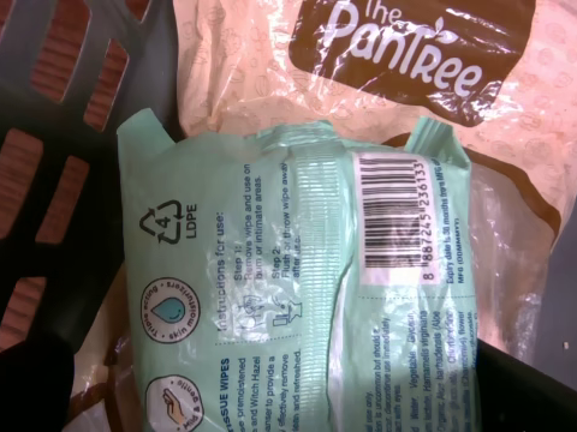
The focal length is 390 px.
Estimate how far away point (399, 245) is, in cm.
7.5
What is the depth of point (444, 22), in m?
0.116
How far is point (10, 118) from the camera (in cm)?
8.6
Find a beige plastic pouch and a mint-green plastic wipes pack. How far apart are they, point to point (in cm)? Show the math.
Beige plastic pouch: pixel (268, 60), depth: about 12.2 cm
Mint-green plastic wipes pack: pixel (291, 276), depth: about 7.3 cm
Difference across the image: about 6.0 cm
Depth difference = 12.2 - 7.3 = 4.9 cm
Total distance = sqrt(difference across the image^2 + depth difference^2) = sqrt(6.0^2 + 4.9^2) = 7.7 cm
